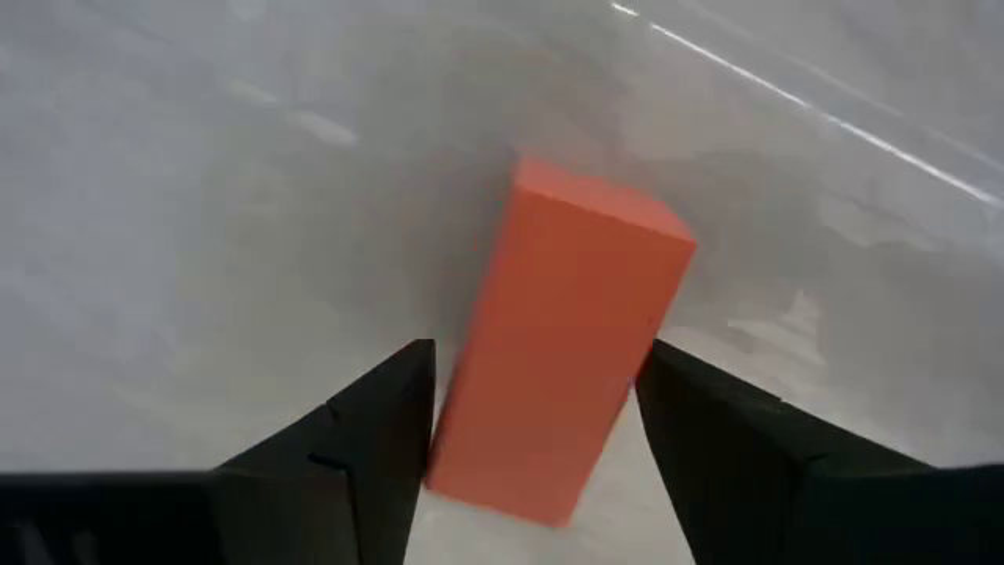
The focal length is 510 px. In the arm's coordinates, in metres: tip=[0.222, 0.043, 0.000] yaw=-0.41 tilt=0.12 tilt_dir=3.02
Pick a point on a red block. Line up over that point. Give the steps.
Red block: at (562, 338)
Spot straight below the gripper: (548, 367)
Offset right in the image ≈ 0.002 m
Offset up in the image ≈ 0.018 m
Image right, in the arm's axes = (cos(yaw), sin(yaw)) = (cos(-0.41), sin(-0.41)) = (0.917, -0.399)
Image up, in the arm's axes = (-sin(yaw), cos(yaw)) = (0.399, 0.917)
Move = offset right × image right + offset up × image up = 0.002 × (0.917, -0.399) + 0.018 × (0.399, 0.917) = (0.009, 0.016) m
Goal = tip + move = (0.222, 0.043) + (0.009, 0.016) = (0.231, 0.059) m
Distance to move = √(0.009² + 0.016²) = 0.018 m
Lined up already (within 0.02 m)? 0.018 < 0.02, so yes
